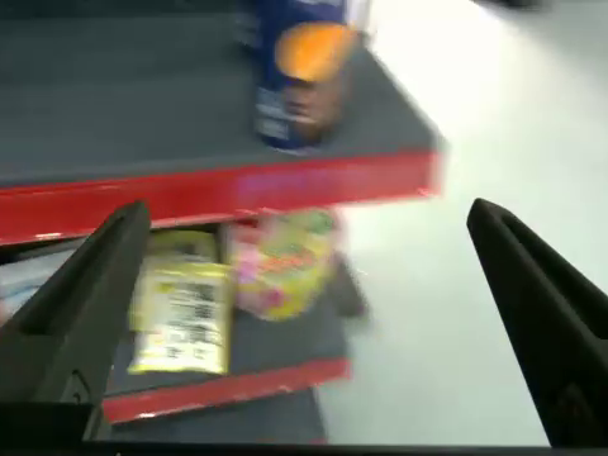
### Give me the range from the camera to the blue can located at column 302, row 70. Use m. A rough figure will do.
0.26 meters

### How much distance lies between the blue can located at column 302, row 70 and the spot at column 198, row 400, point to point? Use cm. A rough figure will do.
55 centimeters

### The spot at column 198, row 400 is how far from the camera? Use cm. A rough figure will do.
63 centimeters

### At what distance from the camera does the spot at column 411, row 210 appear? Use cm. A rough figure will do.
157 centimeters

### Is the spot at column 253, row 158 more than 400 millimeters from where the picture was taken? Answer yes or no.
No

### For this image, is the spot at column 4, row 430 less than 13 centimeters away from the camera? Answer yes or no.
Yes

